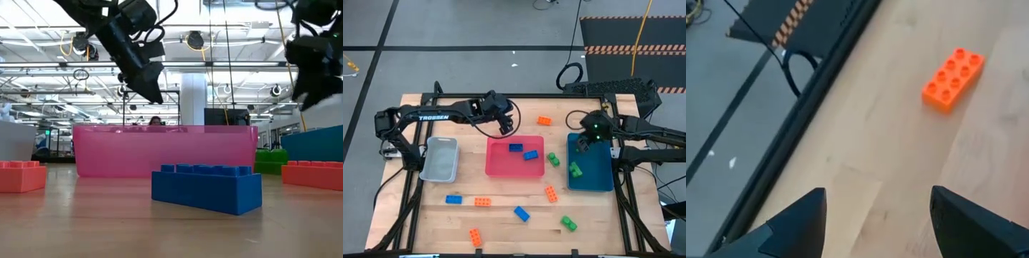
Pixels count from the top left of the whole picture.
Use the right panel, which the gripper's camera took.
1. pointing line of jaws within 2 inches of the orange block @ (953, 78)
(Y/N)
N
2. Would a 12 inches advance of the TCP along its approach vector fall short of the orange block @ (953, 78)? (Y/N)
N
